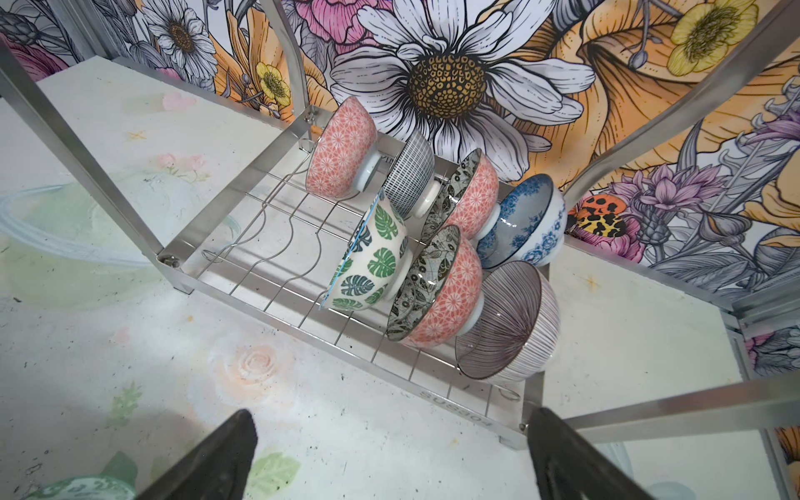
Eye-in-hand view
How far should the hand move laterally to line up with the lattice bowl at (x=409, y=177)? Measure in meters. 0.022 to the right
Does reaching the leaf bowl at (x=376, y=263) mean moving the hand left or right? left
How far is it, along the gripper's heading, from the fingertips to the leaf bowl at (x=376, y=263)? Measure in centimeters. 13.9
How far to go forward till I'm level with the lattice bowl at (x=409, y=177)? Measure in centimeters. 23.6
